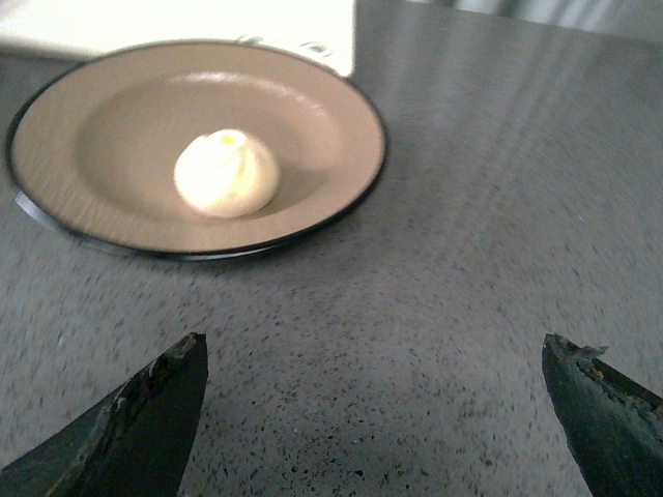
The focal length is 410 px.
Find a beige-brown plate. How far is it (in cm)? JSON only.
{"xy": [97, 144], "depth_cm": 25.2}
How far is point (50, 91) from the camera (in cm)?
25.1
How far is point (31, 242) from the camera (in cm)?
23.7
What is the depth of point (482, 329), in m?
0.236
